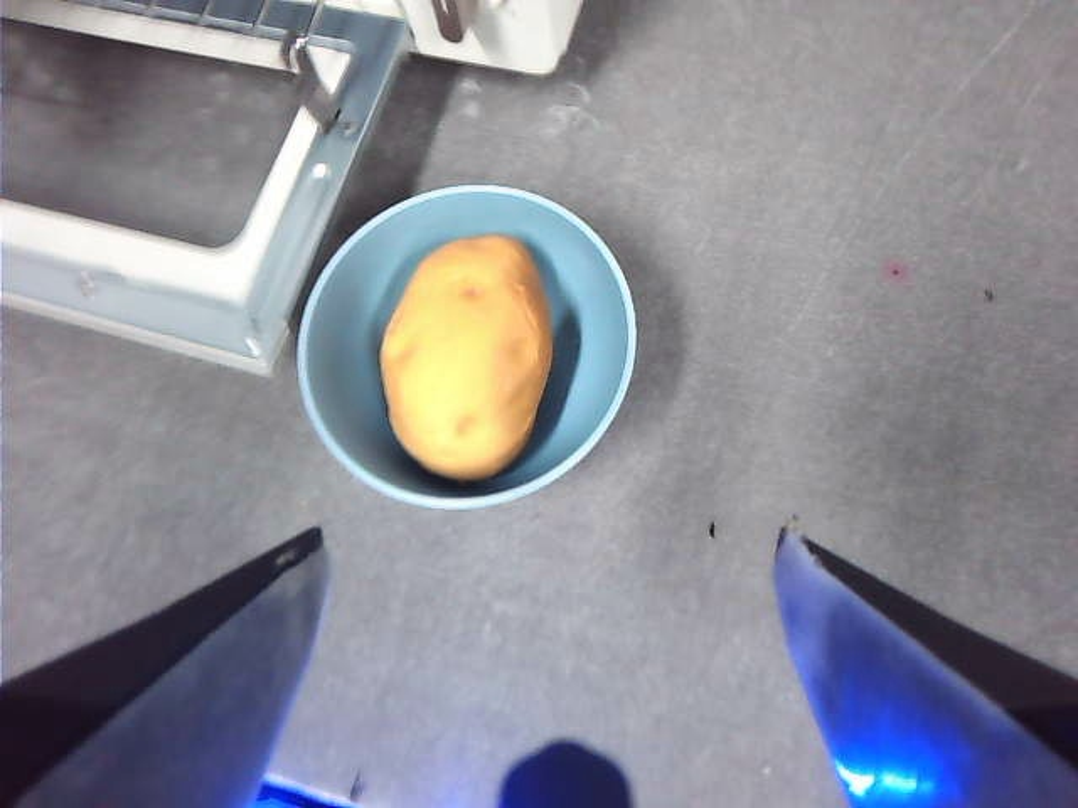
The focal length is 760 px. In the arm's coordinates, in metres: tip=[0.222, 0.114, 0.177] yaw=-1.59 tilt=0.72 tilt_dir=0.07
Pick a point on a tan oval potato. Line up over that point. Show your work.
Tan oval potato: pixel (465, 344)
Spot straight below the gripper: (582, 617)
Gap right in the image ≈ -0.039 m
Gap up in the image ≈ 0.088 m
Image right, in the arm's axes = (cos(yaw), sin(yaw)) = (cos(-1.59), sin(-1.59)) = (-0.019, -1.000)
Image up, in the arm's axes = (-sin(yaw), cos(yaw)) = (1.000, -0.019)
Move = gap right × image right + gap up × image up = -0.039 × (-0.019, -1.000) + 0.088 × (1.000, -0.019) = (0.089, 0.037) m
New position = tip + move = (0.222, 0.114) + (0.089, 0.037) = (0.311, 0.151) m
Length of the move = √(0.089² + 0.037²) = 0.096 m
Lined up to begin with (within 0.02 m)? 0.096 ≥ 0.02, so no
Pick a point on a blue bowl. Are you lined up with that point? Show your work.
Blue bowl: pixel (361, 285)
Spot straight below the gripper: (582, 617)
Gap right in the image ≈ -0.084 m
Gap up in the image ≈ 0.121 m
Image right, in the arm's axes = (cos(yaw), sin(yaw)) = (cos(-1.59), sin(-1.59)) = (-0.019, -1.000)
Image up, in the arm's axes = (-sin(yaw), cos(yaw)) = (1.000, -0.019)
Move = gap right × image right + gap up × image up = -0.084 × (-0.019, -1.000) + 0.121 × (1.000, -0.019) = (0.123, 0.082) m
New position = tip + move = (0.222, 0.114) + (0.123, 0.082) = (0.345, 0.196) m
Length of the move = √(0.123² + 0.082²) = 0.148 m
Lined up (within 0.02 m)? 0.148 ≥ 0.02, so no
